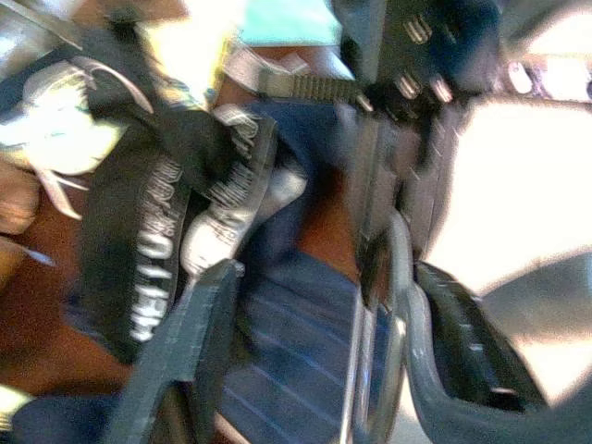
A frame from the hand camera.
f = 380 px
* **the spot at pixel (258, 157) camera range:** 31.7 centimeters
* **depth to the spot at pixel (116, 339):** 30.6 centimeters
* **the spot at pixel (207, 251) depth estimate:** 31.4 centimeters
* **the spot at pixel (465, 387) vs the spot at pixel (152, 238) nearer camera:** the spot at pixel (465, 387)
